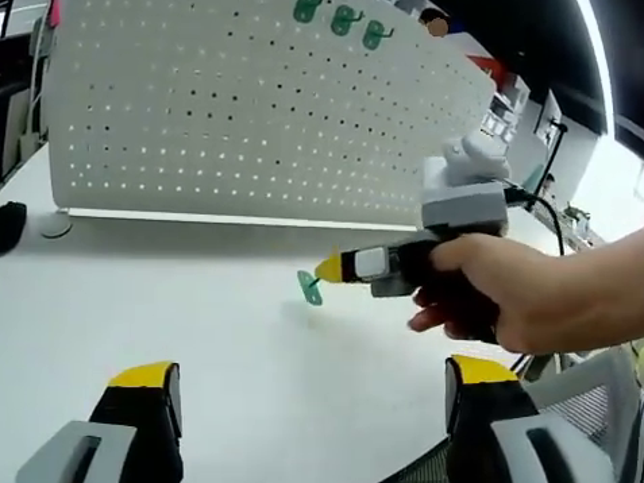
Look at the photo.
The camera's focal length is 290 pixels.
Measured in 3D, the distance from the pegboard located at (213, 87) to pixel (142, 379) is 31cm.
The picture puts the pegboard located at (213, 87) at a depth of 28cm.
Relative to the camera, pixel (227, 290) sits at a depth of 30cm.
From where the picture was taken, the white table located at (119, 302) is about 23cm away.
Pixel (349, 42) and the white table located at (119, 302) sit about 41cm from each other.
